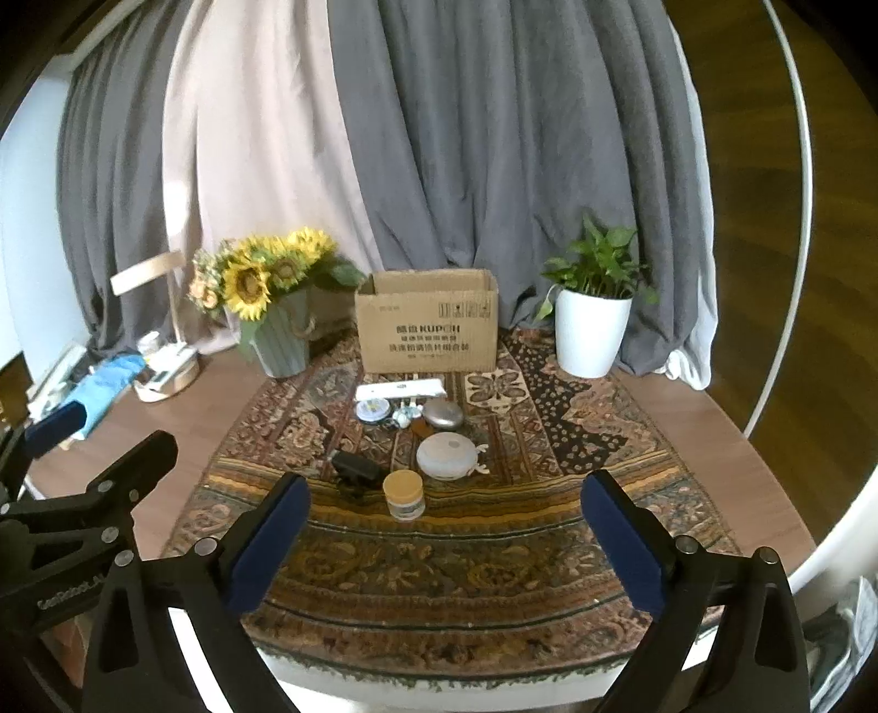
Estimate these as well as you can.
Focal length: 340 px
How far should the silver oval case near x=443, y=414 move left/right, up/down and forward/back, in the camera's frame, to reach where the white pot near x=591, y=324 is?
right by 243 mm / up by 137 mm / forward by 58 mm

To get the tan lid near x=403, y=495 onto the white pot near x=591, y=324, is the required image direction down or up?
up

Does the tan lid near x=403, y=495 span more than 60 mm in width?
no

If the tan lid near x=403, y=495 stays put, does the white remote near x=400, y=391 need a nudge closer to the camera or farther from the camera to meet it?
closer

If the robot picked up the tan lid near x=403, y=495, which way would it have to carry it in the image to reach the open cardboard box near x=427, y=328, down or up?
up

